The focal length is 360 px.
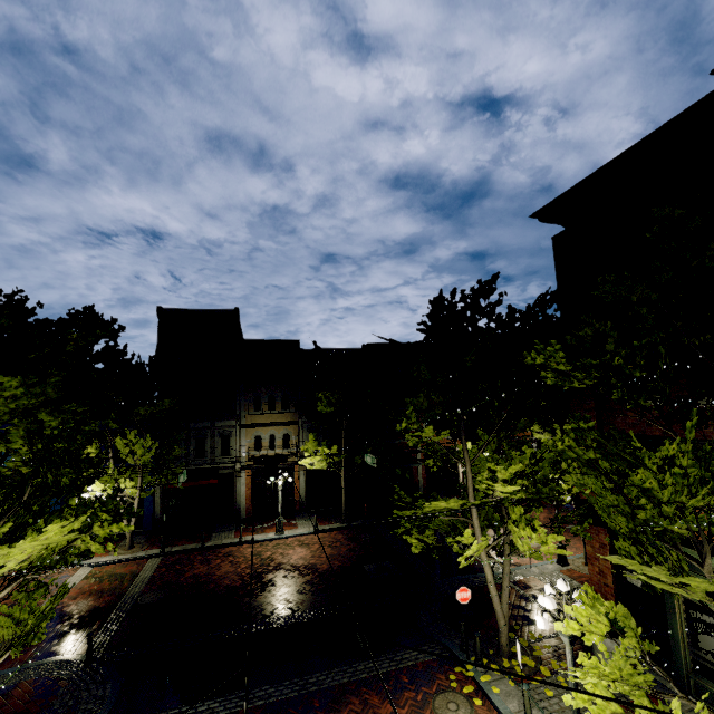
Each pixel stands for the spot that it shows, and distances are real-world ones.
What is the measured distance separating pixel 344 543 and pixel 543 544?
12.6 m

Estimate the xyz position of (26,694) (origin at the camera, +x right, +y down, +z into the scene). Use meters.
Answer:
(-9.33, 9.52, 10.07)

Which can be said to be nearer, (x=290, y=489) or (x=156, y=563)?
(x=156, y=563)

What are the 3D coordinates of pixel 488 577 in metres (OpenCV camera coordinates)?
(3.87, 6.51, 10.55)

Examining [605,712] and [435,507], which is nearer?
[605,712]

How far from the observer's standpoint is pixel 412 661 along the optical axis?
1067 centimetres

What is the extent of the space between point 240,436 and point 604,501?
23030mm

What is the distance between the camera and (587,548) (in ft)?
37.3

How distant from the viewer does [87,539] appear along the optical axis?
22.5 ft

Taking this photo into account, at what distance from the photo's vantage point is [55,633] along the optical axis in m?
12.8

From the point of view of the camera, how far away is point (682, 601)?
902cm

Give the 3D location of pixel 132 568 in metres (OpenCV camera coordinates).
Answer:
(-11.10, 10.44, 17.62)

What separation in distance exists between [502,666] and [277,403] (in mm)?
19570

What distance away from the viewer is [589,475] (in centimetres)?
588

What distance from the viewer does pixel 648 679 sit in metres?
5.33

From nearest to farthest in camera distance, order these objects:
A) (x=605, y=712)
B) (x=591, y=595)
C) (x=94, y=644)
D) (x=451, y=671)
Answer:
(x=605, y=712) → (x=591, y=595) → (x=451, y=671) → (x=94, y=644)

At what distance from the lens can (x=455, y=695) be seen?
30.8ft

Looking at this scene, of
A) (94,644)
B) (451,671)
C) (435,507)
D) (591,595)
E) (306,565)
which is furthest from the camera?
(306,565)

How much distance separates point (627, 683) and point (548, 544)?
3.80 m

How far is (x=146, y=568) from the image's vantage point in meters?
17.5

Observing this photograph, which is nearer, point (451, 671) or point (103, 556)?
point (451, 671)

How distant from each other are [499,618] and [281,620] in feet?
24.7

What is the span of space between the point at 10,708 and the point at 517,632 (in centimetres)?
1459
